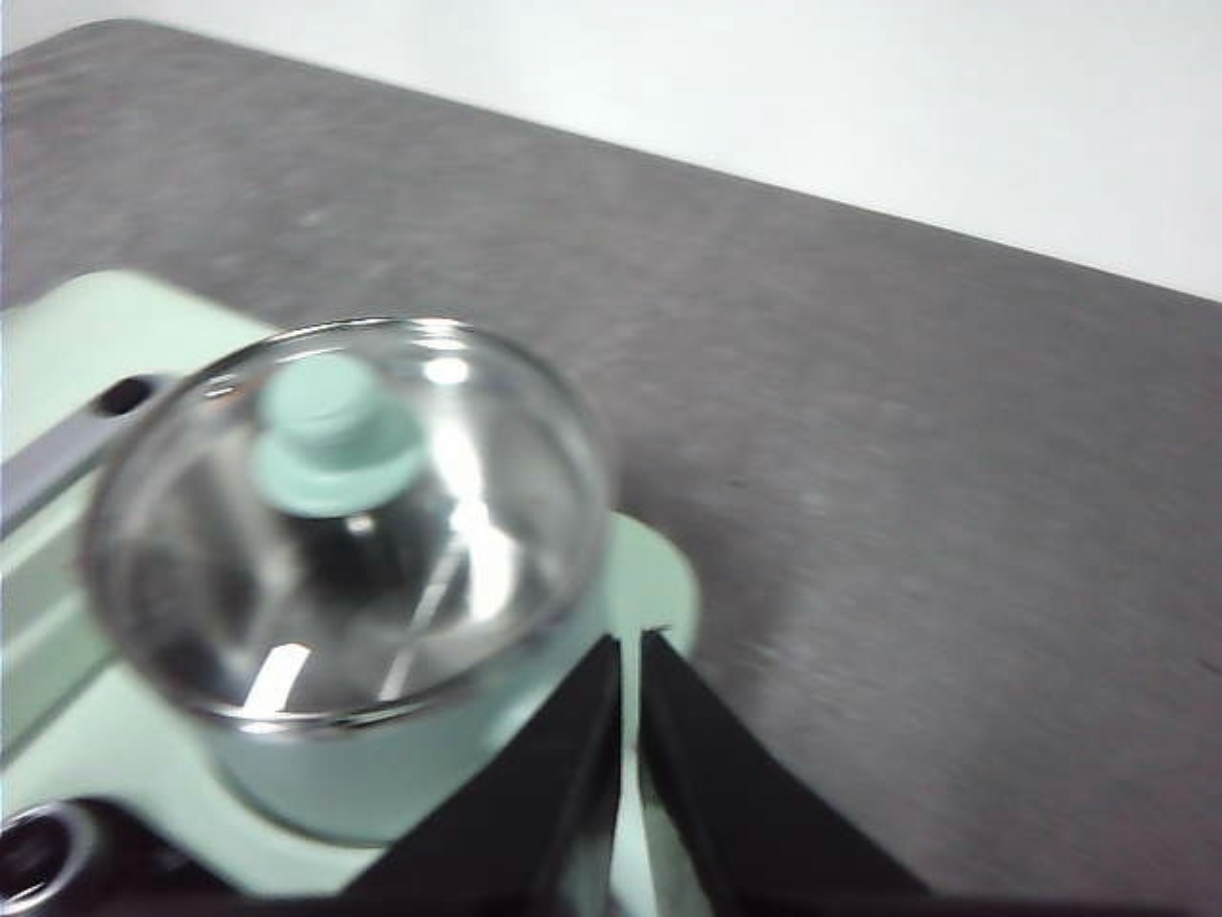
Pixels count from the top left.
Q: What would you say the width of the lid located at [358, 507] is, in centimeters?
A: 15.2
